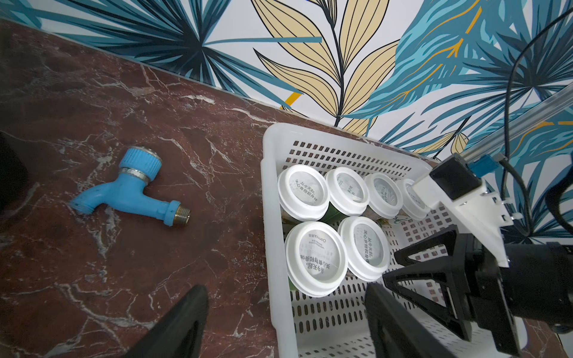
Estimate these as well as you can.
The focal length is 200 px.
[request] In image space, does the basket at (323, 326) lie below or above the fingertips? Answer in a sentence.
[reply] The basket at (323, 326) appears below the fingertips in the picture.
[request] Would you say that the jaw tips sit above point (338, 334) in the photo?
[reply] Yes.
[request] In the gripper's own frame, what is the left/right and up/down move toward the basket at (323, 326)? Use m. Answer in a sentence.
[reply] It's 0.047m to the right and 0.182m down in the gripper's frame.
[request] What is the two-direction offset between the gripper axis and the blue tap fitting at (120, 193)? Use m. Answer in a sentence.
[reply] It's 0.178m to the left and 0.023m down in the gripper's frame.
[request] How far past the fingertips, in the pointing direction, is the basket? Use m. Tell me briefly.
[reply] Roughly 0.084m ahead of the tips.
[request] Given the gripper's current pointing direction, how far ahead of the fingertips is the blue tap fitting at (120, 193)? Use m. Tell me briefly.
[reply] About 0.123m along the axis.
